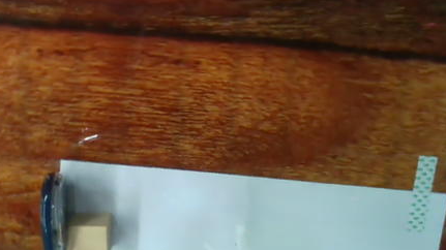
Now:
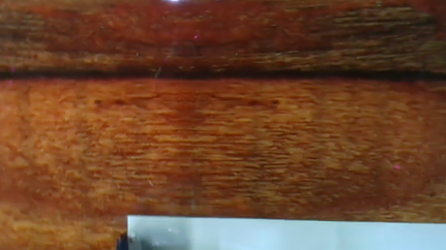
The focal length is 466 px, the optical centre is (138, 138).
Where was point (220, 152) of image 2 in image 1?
[147, 105]
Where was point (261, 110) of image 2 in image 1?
[184, 68]
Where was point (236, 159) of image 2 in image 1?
[160, 113]
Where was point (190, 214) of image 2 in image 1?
[116, 161]
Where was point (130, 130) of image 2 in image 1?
[67, 79]
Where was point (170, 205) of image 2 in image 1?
[98, 152]
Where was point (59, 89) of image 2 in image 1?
[5, 36]
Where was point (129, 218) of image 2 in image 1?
[62, 162]
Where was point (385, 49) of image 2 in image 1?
[295, 20]
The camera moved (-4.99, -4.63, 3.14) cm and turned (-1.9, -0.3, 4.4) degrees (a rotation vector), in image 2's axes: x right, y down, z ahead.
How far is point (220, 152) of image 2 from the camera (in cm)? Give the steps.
In image 1: (147, 105)
Lens distortion: small
Without the rotation = (147, 105) rotated by (1.9, 0.3, -4.4) degrees = (146, 89)
Parallax in x = 146 − 220 = -74 px
Pixels from centre = 146 − 138 = 8 px
Depth = (focal length × move right − pixels from centre × move ahead) ÷ parallax = (466 × (-4.99) − 8 × 3.14) ÷ (-74) = (-2325.34 − 25.12) ÷ (-74) = -2350.46 ÷ (-74) = 31.8 cm
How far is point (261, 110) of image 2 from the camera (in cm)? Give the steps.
In image 1: (184, 68)
Lens distortion: small
Without the rotation = (184, 68) rotated by (1.9, 0.3, -4.4) degrees = (181, 49)
Parallax in x = 181 − 261 = -80 px
Pixels from centre = 181 − 138 = 43 px
Depth = (focal length × move right − pixels from centre × move ahead) ÷ parallax = (466 × (-4.99) − 43 × 3.14) ÷ (-80) = (-2325.34 − 135.02) ÷ (-80) = -2460.36 ÷ (-80) = 30.8 cm
